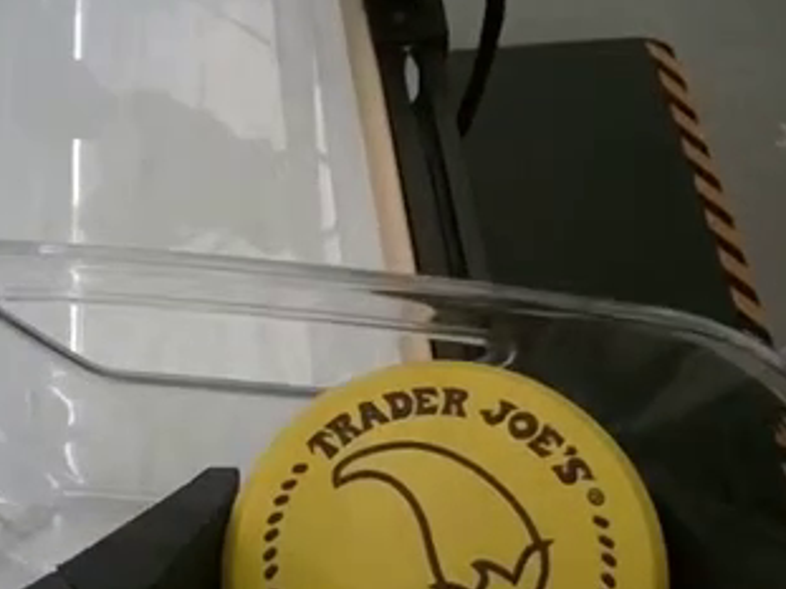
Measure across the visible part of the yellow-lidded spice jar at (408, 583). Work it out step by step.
Real size ≈ 4.5 cm
Endpoints: (223, 583), (668, 583)
Size in the image = 668 - 223 = 445 px
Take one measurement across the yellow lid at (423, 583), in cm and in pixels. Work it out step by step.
Real size ≈ 4.5 cm
Endpoints: (226, 583), (668, 583)
Size in the image = 668 - 226 = 442 px
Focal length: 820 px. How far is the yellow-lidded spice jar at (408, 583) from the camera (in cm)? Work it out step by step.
Distance = focal length · real size / size in the image = 820 · 4.5 / 445 = 8.3 cm
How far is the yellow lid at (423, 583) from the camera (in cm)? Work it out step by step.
Distance = focal length · real size / size in the image = 820 · 4.5 / 442 = 8.3 cm
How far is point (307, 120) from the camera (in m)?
0.24
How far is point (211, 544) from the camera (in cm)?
8.6
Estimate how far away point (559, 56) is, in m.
1.28
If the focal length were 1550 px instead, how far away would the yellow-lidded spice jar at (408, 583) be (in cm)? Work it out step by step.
Distance = focal length · real size / size in the image = 1550 · 4.5 / 445 = 15.7 cm
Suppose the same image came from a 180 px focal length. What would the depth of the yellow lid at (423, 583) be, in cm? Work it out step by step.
Distance = focal length · real size / size in the image = 180 · 4.5 / 442 = 1.8 cm
